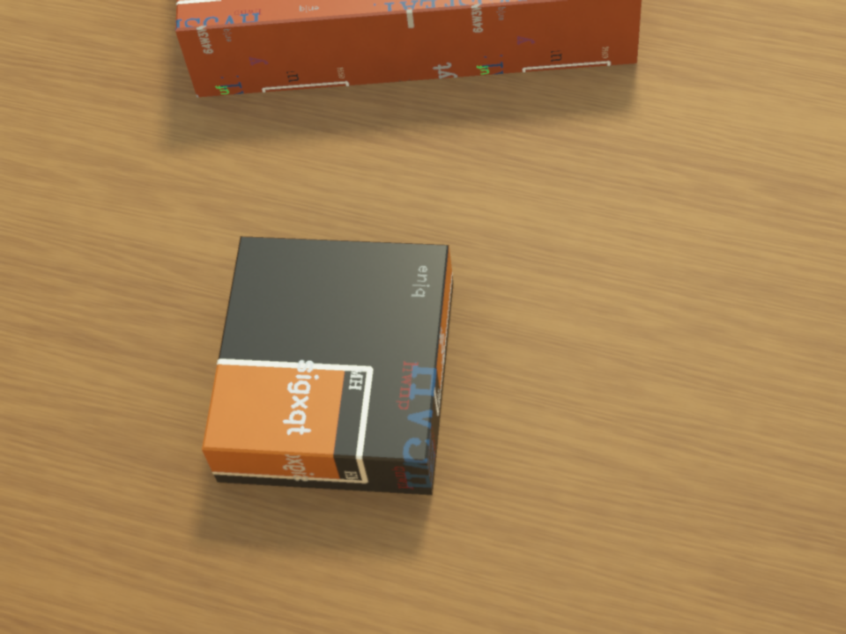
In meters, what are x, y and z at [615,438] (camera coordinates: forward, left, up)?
(0.513, -0.064, -0.040)

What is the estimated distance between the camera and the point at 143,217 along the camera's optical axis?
57.1 centimetres

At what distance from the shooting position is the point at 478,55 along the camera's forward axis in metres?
0.580

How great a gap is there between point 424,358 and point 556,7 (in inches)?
5.73

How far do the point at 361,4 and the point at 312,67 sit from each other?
0.035m

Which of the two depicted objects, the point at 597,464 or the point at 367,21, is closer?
the point at 597,464

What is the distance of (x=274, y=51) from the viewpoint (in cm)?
57.4

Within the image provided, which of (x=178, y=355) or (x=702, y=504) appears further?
(x=178, y=355)

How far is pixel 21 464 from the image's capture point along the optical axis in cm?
52.5

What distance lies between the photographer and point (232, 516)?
0.510m

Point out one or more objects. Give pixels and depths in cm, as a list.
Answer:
- box (331, 365): 50.3 cm

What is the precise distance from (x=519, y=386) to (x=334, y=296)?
70mm

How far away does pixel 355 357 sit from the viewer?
1.653 ft

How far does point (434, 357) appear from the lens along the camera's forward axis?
502 mm

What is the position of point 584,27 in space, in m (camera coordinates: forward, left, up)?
(0.569, -0.059, 0.106)

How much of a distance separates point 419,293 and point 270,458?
74 millimetres

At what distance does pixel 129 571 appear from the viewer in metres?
0.503

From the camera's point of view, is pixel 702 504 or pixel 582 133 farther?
pixel 582 133
